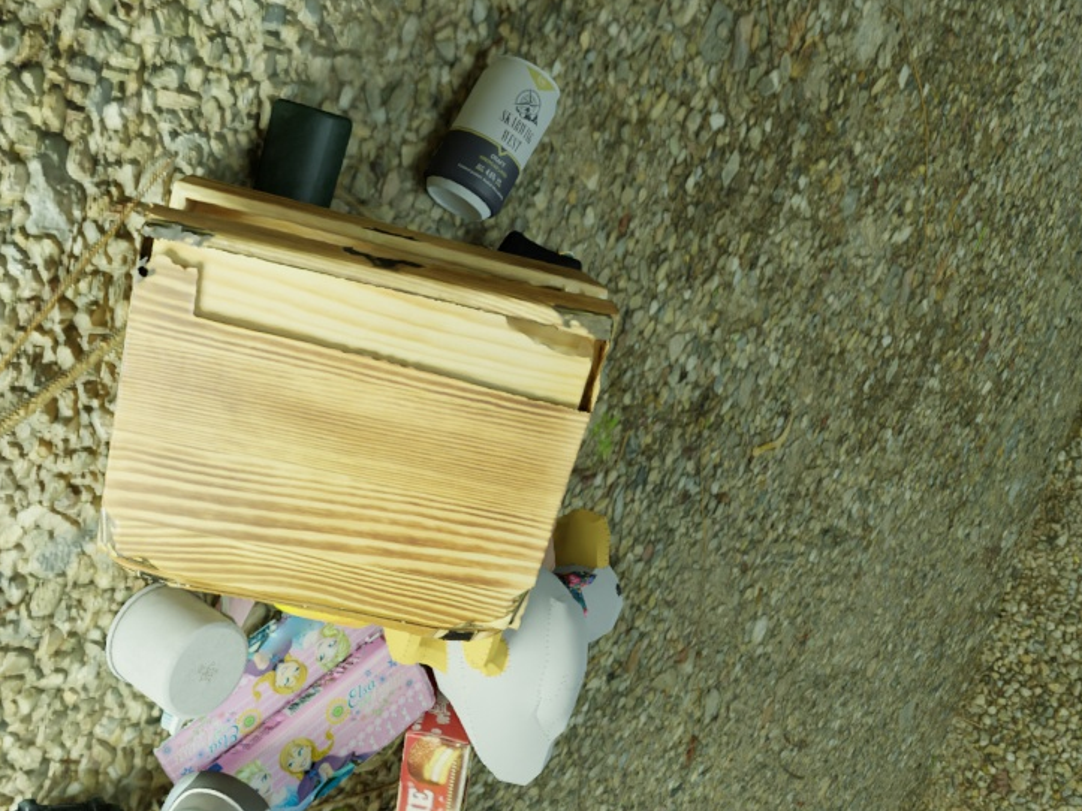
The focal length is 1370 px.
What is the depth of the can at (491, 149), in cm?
105.3
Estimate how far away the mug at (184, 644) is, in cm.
100.8
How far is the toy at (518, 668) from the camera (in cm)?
118.1
